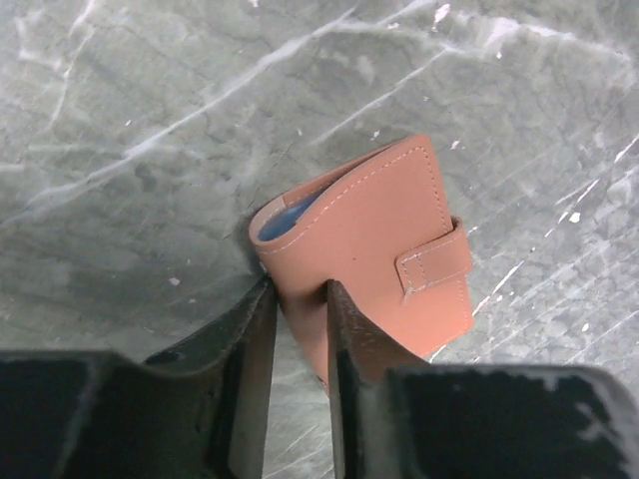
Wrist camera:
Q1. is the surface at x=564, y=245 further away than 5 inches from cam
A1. yes

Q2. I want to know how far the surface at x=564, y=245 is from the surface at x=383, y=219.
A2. 5.6 inches

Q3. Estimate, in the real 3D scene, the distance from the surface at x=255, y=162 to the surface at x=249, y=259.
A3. 1.5 inches

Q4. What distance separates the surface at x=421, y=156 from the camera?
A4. 5.5 inches

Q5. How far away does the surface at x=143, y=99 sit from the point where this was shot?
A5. 4.3 inches

